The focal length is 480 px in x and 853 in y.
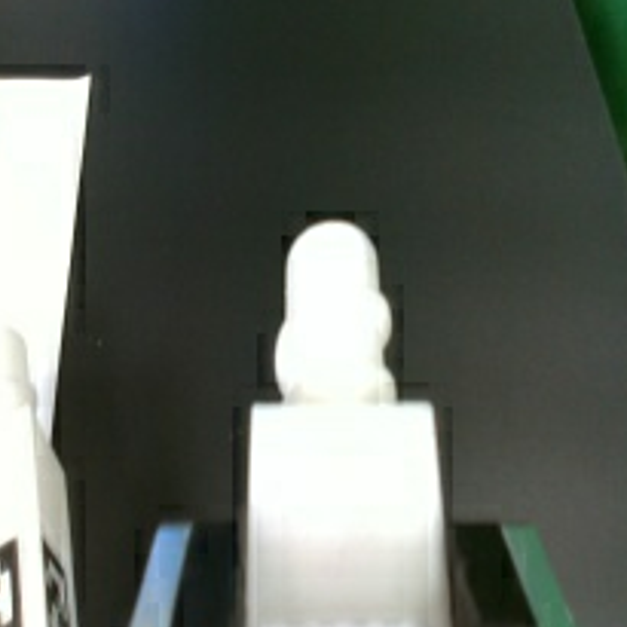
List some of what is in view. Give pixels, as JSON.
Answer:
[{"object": "leg", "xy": [347, 472]}, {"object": "ribbed peg", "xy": [337, 304]}]

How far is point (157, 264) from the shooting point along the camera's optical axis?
0.198 metres

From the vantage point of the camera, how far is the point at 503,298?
20.6cm

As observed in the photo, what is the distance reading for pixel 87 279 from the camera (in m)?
0.193

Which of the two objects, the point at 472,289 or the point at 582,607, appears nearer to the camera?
the point at 582,607

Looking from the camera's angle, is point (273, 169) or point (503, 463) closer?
point (503, 463)

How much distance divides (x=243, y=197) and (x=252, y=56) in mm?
52

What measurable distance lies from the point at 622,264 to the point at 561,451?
68 millimetres

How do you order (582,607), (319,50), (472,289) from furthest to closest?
(319,50) → (472,289) → (582,607)

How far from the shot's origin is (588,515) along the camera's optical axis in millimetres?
178

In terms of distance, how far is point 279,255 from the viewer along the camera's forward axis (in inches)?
8.05

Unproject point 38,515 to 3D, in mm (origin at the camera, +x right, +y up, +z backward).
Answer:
(-76, -31, -134)

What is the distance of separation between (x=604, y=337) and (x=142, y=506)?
18.7 centimetres

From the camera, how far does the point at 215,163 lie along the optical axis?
0.217 meters

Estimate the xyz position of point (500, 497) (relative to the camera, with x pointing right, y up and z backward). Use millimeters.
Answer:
(68, -38, -178)

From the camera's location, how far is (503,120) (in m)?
0.240

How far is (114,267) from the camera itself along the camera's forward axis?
0.643 ft

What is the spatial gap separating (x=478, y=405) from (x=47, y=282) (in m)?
0.171
